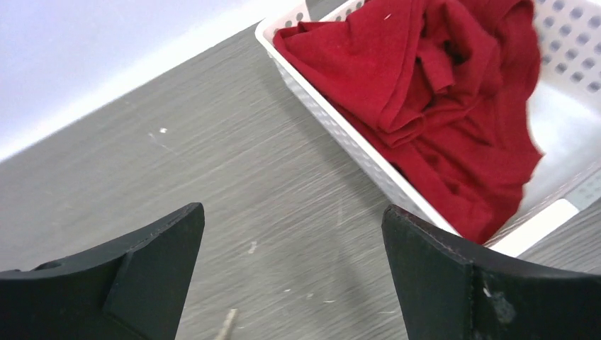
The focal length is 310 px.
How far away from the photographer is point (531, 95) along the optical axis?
0.285 m

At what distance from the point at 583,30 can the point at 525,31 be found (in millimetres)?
37

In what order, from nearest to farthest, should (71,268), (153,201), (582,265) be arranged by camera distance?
(71,268) → (582,265) → (153,201)

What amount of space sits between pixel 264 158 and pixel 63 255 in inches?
10.21

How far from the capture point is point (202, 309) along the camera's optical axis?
11.30 inches

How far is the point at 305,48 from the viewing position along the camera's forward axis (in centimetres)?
28.3

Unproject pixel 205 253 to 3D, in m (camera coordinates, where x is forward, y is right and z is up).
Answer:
(0.310, -0.092, -0.081)

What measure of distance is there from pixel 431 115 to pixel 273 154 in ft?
0.539

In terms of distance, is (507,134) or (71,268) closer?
(71,268)

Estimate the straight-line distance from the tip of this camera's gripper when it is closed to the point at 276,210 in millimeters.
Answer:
164

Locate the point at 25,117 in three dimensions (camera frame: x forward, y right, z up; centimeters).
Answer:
(45.3, -40.6, 8.4)

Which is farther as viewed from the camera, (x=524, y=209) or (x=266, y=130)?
(x=266, y=130)

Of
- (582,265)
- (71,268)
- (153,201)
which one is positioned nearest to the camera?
(71,268)

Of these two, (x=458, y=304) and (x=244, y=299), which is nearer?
(x=458, y=304)

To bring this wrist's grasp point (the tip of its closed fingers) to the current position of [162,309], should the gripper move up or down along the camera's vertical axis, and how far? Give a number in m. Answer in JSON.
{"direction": "down", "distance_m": 0.029}

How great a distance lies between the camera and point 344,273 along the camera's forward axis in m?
0.269

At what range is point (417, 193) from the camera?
19.8cm

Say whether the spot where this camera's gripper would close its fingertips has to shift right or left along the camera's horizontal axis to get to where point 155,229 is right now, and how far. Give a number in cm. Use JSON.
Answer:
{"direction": "left", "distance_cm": 4.6}

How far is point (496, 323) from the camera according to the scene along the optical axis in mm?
65

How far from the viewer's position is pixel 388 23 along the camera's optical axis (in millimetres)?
255

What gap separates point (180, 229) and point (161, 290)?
0.079 ft

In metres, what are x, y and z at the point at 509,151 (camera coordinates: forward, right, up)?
(0.251, 0.175, 0.019)

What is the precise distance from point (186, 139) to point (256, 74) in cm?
12.3

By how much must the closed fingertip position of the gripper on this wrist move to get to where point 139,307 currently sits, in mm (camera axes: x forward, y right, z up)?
(-60, -43, -21)

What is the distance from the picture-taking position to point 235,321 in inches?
10.84

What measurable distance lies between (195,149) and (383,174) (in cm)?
23.1

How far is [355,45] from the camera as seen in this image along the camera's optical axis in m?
0.267
